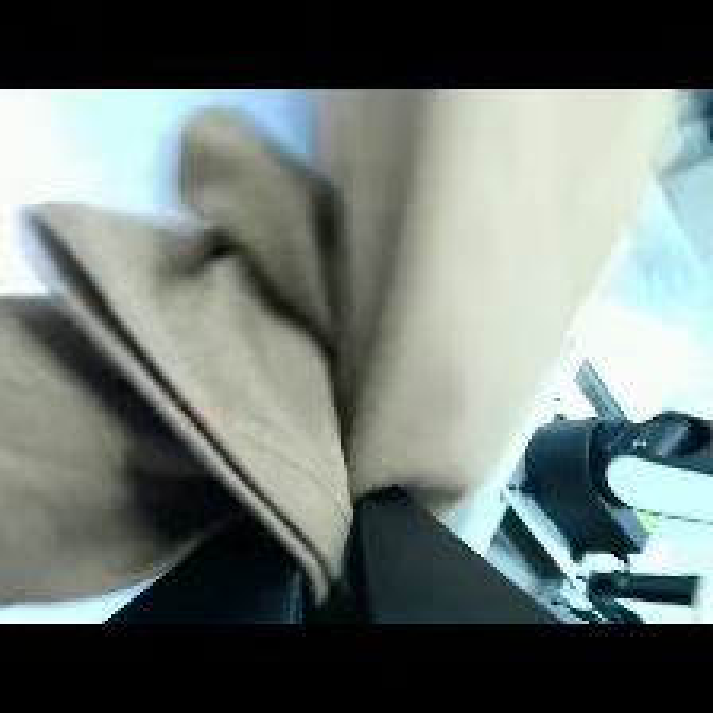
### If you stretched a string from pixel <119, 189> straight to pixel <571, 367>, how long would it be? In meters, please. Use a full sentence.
Pixel <119, 189> and pixel <571, 367> sit about 0.524 meters from each other.

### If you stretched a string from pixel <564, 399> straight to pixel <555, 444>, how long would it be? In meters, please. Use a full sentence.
Pixel <564, 399> and pixel <555, 444> sit about 0.112 meters from each other.

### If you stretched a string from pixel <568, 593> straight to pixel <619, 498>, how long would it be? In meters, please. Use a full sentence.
Pixel <568, 593> and pixel <619, 498> sit about 0.140 meters from each other.

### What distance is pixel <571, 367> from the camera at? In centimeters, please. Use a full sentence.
Relative to the camera, pixel <571, 367> sits at a depth of 84.0 centimeters.

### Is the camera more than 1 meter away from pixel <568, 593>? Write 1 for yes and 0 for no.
0

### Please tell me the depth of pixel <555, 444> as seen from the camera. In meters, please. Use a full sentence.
Pixel <555, 444> lies at roughly 0.734 meters from the camera.

